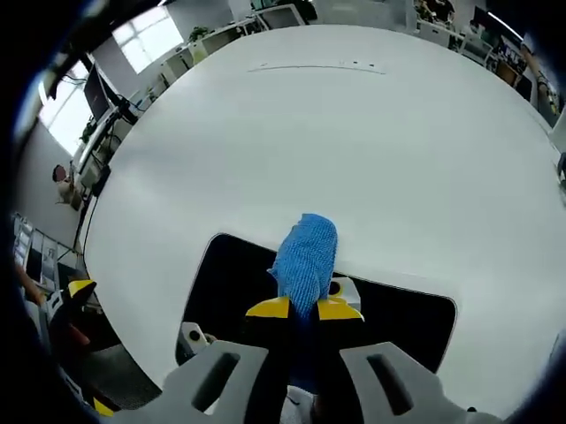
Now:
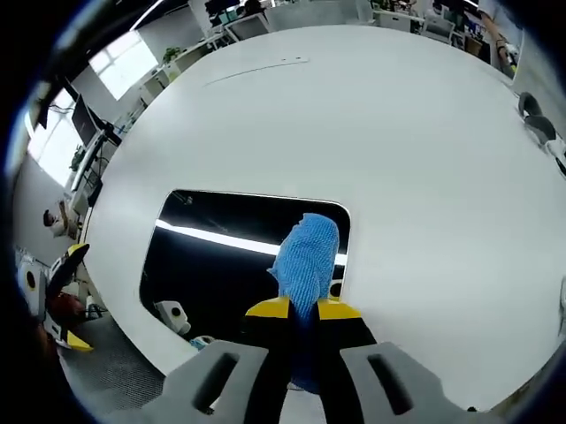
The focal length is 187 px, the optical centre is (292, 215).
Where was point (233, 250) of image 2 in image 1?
hidden
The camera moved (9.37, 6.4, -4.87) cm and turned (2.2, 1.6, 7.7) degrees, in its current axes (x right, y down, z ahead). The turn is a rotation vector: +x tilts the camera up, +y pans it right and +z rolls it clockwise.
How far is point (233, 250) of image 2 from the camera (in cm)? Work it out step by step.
Same point in image 1: hidden, so can't triangulate
Depth by eye ≈ 15.2 cm
